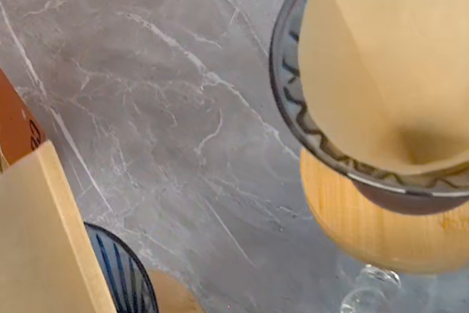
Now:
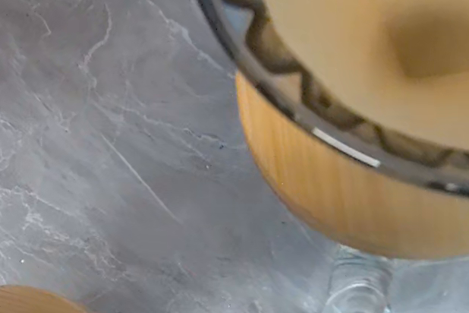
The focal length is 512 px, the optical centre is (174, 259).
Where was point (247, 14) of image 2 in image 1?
[298, 107]
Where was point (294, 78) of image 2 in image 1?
[317, 137]
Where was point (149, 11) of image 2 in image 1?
[251, 116]
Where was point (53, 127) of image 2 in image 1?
[169, 190]
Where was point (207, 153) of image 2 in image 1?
[282, 219]
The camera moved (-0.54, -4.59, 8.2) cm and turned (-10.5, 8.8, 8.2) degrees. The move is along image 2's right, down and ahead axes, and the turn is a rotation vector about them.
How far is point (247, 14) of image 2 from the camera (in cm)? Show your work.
Same point in image 1: (298, 107)
Lens distortion: small, but non-square pixels can throw off triangulation
Estimated depth ≈ 8.2 cm
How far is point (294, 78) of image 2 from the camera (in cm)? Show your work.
Same point in image 1: (317, 137)
Lens distortion: small, but non-square pixels can throw off triangulation
Estimated depth ≈ 7.9 cm
